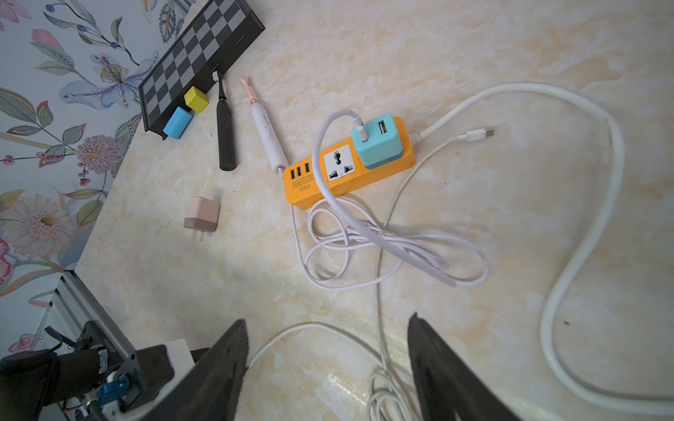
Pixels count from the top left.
If the pink-brown plug adapter at (202, 212) started tipping sideways toward the teal adapter at (380, 149), which side of the pink-brown plug adapter at (202, 212), left or right as the camera sees it, would need a brace? Right
If the pink-brown plug adapter at (202, 212) were moved to the opposite side of the gripper, would it then be to the left of the gripper from the camera's view? No
